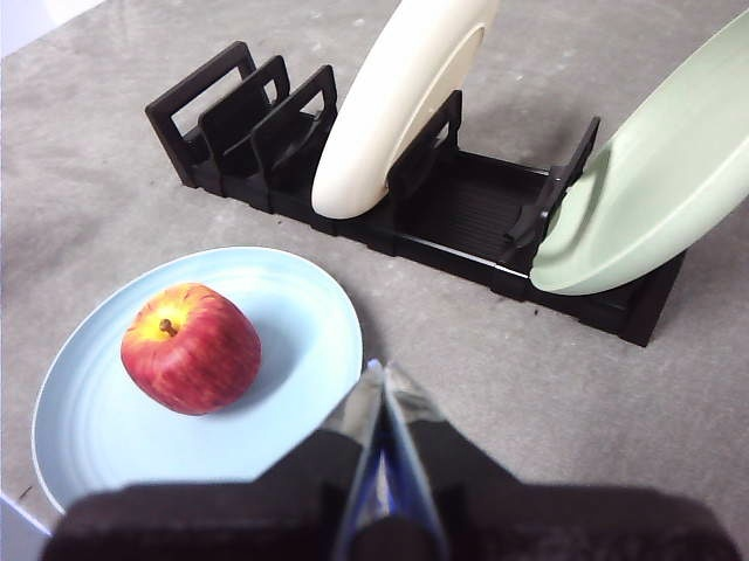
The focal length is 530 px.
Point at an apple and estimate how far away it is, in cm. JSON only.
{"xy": [190, 346], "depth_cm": 27.9}
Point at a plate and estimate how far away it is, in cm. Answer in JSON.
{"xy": [299, 339], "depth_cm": 35.6}
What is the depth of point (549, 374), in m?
0.320
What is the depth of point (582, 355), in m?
0.325
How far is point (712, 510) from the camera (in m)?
0.262
